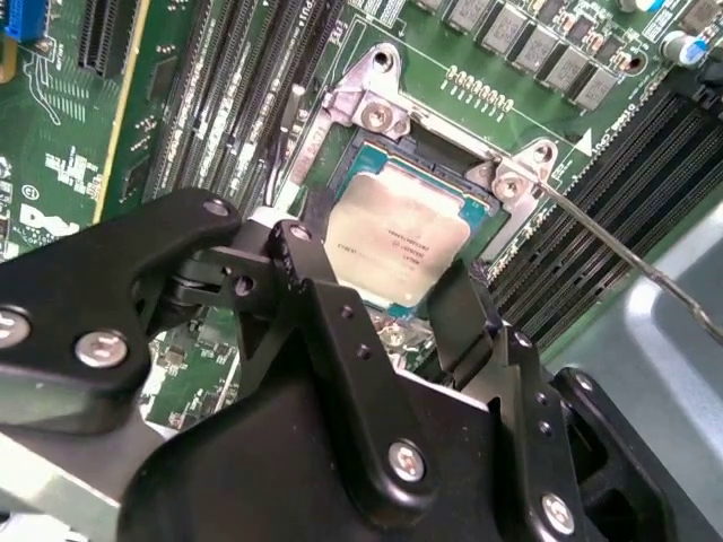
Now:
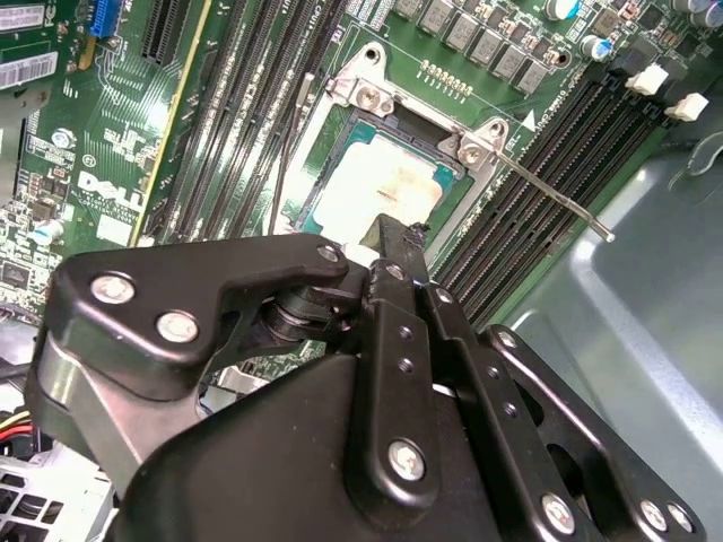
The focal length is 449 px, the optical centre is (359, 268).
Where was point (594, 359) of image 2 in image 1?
[663, 449]
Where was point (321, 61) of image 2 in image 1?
[315, 69]
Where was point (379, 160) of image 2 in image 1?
[390, 194]
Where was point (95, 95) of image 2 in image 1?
[28, 112]
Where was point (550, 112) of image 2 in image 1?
[613, 132]
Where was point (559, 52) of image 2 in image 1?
[632, 54]
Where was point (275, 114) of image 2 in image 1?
[258, 135]
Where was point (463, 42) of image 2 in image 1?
[505, 42]
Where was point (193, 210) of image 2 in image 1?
hidden
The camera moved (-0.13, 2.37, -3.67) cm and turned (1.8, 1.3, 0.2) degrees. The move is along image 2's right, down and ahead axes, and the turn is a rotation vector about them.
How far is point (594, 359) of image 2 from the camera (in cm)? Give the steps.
Match in image 1: (663, 449)
Lens distortion: small
With the camera's turn undone = (663, 449) rotated by (-1.8, -1.3, -0.2) degrees = (653, 462)
Disparity in y = 462 − 359 = 103 px
Pixels from centre = 462 − 268 = 194 px
Depth = (focal length × move down − pixels from centre × move ahead) ÷ disparity = (449 × 2.37 − 194 × (-3.67)) ÷ 103 = (1064.13 − (-711.98)) ÷ 103 = 1776.11 ÷ 103 = 17.2 cm
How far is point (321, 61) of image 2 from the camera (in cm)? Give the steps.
Match in image 1: (315, 69)
Lens distortion: small
With the camera's turn undone = (315, 69) rotated by (-1.8, -1.3, -0.2) degrees = (305, 85)
Disparity in y = 85 − 61 = 24 px
Pixels from centre = 85 − 268 = -183 px
Depth = (focal length × move down − pixels from centre × move ahead) ÷ disparity = (449 × 2.37 − (-183) × (-3.67)) ÷ 24 = (1064.13 − 671.61) ÷ 24 = 392.52 ÷ 24 = 16.4 cm
